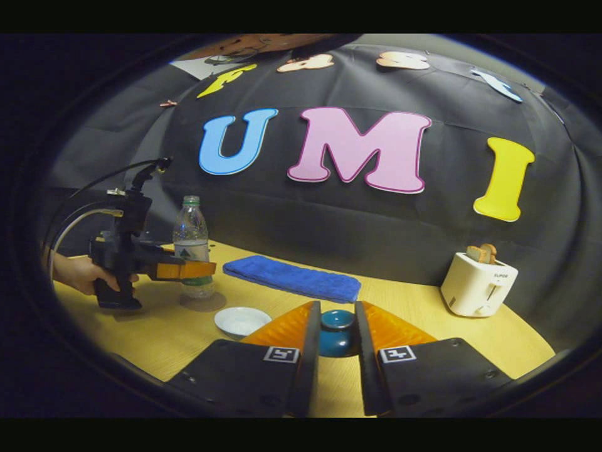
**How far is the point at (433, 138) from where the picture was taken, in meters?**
Roughly 0.368 meters.

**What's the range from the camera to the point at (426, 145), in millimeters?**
The point at (426, 145) sits about 384 millimeters away.

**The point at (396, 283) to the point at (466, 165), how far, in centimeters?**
Roughly 46.9 centimeters in a straight line.

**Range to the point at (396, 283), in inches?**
Close to 19.8 inches.

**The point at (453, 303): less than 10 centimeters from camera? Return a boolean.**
False

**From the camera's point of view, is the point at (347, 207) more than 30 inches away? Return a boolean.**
False

